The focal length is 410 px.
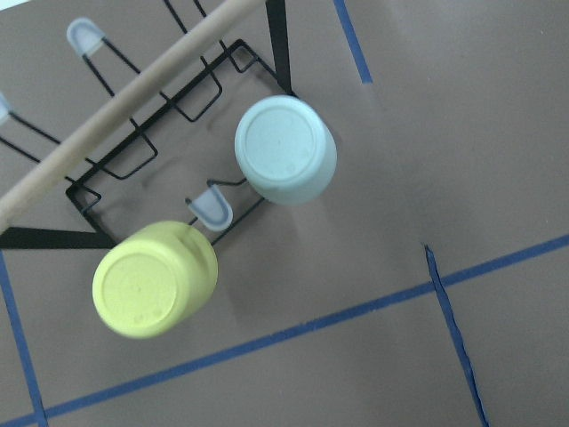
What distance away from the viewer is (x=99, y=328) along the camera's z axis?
40.6cm

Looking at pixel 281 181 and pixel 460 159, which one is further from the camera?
pixel 460 159

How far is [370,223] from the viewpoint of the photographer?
1.333ft

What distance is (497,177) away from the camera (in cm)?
40.7

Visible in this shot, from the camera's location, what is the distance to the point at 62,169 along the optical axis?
24.6 cm

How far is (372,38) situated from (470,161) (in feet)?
0.520

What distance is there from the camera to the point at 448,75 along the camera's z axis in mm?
416

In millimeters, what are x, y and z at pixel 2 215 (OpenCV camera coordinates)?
(-167, 0, 243)

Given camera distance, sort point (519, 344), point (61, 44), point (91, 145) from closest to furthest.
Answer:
point (91, 145) → point (519, 344) → point (61, 44)

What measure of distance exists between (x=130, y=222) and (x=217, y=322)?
0.131 meters

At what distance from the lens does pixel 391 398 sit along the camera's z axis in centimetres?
39.4

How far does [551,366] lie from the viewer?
1.285ft

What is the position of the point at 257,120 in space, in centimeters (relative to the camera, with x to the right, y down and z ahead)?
(-1.8, -6.1, 26.3)

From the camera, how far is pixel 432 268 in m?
0.402

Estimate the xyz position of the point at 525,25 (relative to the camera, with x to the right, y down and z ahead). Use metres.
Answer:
(0.245, -0.194, 0.418)

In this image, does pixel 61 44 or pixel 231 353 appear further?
pixel 61 44

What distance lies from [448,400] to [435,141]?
250mm

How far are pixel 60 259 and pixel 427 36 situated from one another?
0.431 meters

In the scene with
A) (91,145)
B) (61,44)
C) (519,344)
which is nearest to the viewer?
(91,145)

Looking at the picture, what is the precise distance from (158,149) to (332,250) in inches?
7.91

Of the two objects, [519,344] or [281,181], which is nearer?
[281,181]

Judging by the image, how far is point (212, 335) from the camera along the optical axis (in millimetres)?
403

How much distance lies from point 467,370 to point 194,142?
0.346m
